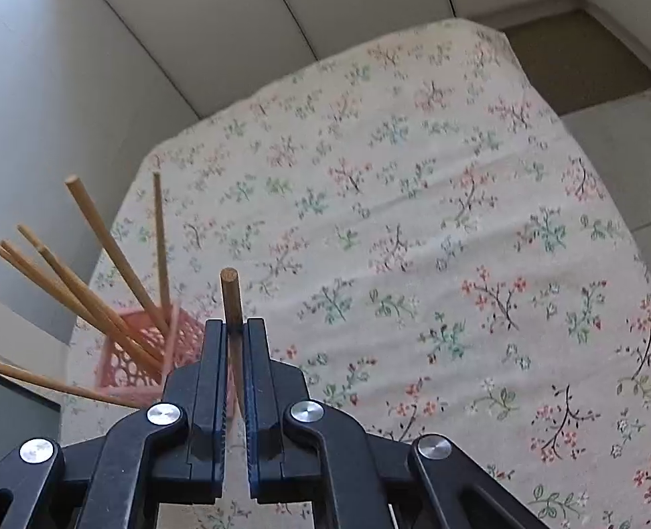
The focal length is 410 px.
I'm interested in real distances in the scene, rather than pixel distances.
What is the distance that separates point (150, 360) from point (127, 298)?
191mm

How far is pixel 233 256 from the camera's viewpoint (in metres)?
0.455

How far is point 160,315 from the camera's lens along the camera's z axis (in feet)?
0.905

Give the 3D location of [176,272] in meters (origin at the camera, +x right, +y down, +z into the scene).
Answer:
(-0.179, 0.011, 0.475)

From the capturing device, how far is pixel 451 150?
1.355ft

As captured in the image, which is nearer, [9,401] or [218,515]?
[218,515]

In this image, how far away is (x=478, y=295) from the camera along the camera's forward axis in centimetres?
32.4

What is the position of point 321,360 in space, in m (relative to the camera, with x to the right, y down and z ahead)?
(-0.001, 0.082, 0.346)

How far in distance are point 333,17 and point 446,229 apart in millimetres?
802

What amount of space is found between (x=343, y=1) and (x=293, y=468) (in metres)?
1.053

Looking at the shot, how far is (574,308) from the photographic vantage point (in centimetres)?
28.3

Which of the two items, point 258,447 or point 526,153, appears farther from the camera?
point 526,153

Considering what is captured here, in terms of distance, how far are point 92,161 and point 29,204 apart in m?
0.199

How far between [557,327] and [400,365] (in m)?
0.130

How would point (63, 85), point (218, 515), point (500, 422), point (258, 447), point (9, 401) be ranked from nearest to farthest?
point (258, 447), point (500, 422), point (218, 515), point (9, 401), point (63, 85)

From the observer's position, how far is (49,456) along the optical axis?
58 mm

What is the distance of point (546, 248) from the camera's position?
316mm

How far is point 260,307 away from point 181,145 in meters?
0.367

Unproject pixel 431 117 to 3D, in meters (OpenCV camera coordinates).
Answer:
(0.130, -0.166, 0.450)

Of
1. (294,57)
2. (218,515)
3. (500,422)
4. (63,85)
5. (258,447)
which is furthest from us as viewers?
(294,57)

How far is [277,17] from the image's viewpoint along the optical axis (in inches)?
35.42

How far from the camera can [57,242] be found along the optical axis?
0.594 metres

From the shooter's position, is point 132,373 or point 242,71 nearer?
point 132,373
